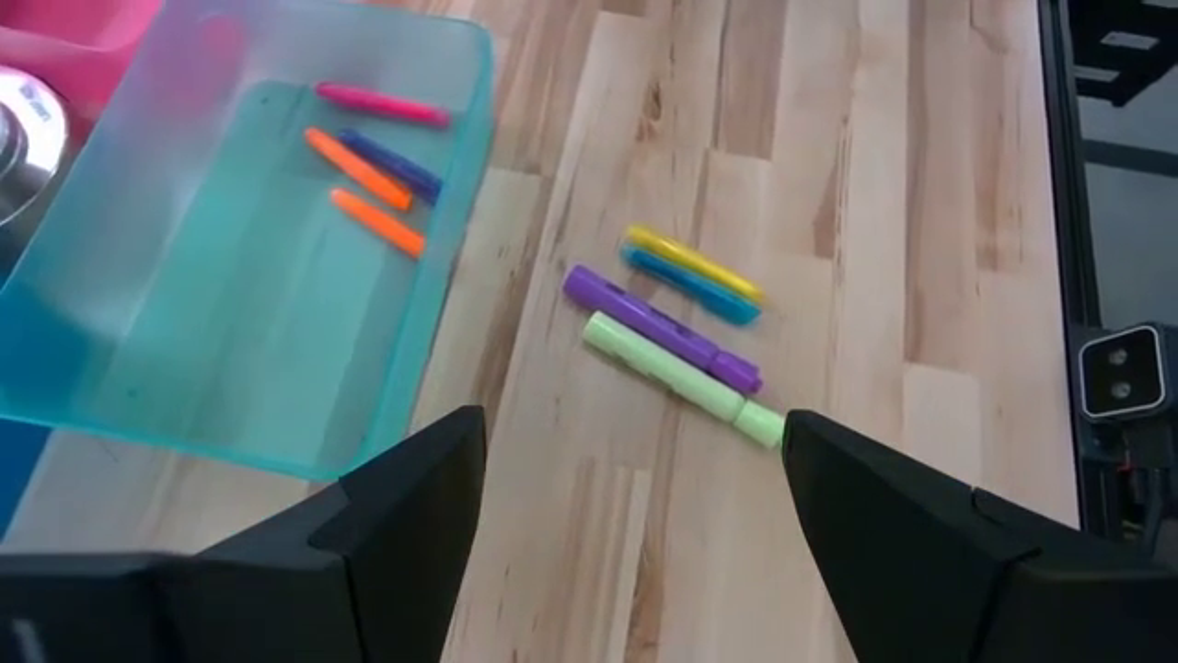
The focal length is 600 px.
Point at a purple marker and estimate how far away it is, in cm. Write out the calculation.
Location: (595, 293)
Opposite edges: (567, 276), (759, 389)
Size in pixels = sqrt((759 - 567)^2 + (389 - 276)^2) = 223 px
True size ≈ 12.1 cm
Distance = focal length * true size / size in pixels = 600 * 12.1 / 223 = 32.6 cm
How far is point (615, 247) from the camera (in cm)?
35.8
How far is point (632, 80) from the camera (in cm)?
40.0
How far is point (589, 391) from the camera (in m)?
0.328
